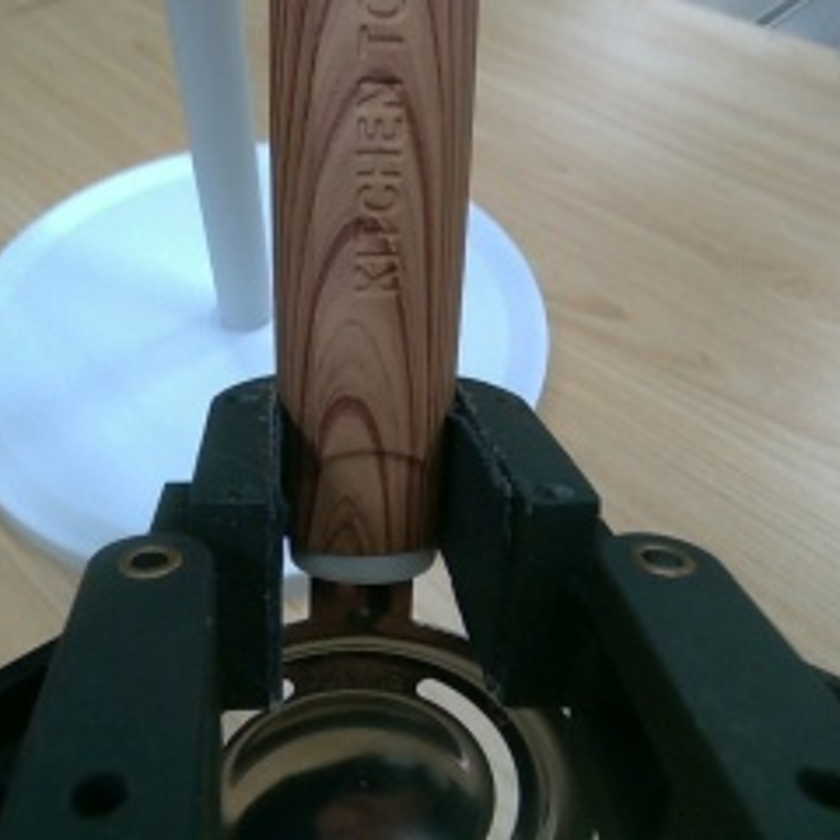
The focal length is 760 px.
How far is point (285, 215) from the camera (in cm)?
9.2
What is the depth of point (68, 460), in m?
0.234
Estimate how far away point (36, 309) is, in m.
0.276
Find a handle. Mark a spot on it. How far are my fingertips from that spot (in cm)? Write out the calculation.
Where the fingertips would meet: at (376, 464), depth: about 11.2 cm
Handle: at (372, 264), depth: about 9.0 cm
Forward = object depth - fingertip depth = 9.0 - 11.2 = -2.2 cm
Right of the fingertips: about -0.2 cm
Down from the fingertips: about -2.5 cm
Total distance = sqrt(forward^2 + right^2 + down^2) = sqrt((-2.2)^2 + (-0.2)^2 + (-2.5)^2) = 3.3 cm
